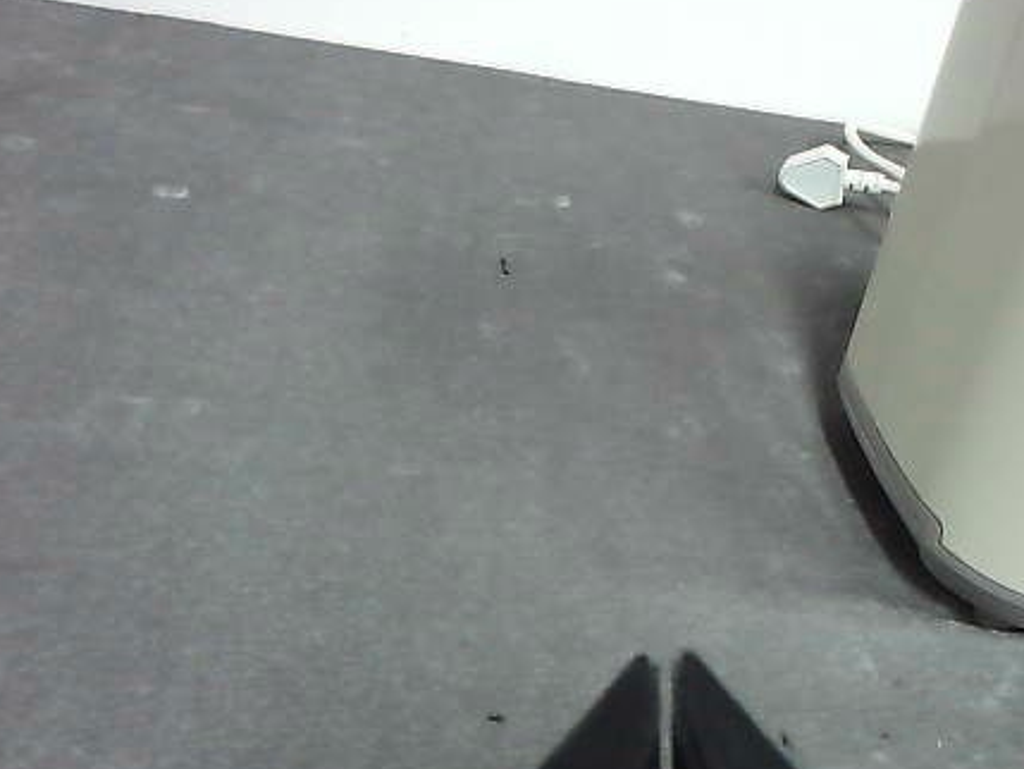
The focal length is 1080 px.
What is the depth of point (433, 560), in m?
0.311
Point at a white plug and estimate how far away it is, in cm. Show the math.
Location: (817, 177)
Endpoints: (829, 146), (843, 201)
Span in pixels = sqrt((843 - 829)^2 + (201 - 146)^2) = 57 px
True span: about 3.1 cm
Depth = focal length * true span / span in pixels = 1080 * 3.1 / 57 = 58.7 cm
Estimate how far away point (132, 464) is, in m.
0.322
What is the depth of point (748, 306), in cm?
48.9
